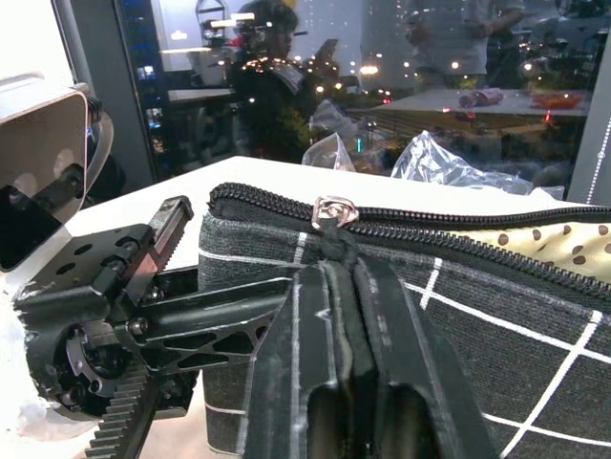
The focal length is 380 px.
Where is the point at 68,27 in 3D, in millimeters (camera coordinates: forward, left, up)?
(837, 523, 456)

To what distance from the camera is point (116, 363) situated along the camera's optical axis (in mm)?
124

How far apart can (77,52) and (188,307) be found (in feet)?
3.26

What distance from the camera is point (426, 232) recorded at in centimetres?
10.5

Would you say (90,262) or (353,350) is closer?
(353,350)

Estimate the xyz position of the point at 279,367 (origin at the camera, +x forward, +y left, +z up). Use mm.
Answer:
(63, 4, -23)

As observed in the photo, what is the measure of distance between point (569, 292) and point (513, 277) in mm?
17

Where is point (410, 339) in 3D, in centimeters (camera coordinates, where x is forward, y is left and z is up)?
(6.5, -1.9, -1.9)

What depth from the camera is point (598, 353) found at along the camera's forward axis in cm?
11.2

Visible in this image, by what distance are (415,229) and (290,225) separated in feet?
0.12

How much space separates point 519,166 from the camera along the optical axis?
0.83 m

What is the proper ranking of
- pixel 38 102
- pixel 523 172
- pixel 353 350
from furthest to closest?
pixel 523 172 → pixel 38 102 → pixel 353 350

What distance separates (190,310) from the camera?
0.11m

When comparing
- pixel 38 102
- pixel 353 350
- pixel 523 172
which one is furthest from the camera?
pixel 523 172

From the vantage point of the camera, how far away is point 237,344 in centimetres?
11.1

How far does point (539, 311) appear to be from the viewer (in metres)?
0.10

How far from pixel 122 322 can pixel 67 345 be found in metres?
0.02

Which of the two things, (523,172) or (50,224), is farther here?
(523,172)

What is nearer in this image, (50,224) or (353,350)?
(353,350)

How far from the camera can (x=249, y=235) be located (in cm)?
10.6

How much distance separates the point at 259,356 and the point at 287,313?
0.01m

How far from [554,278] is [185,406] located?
0.408ft

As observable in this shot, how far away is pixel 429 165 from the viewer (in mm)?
828
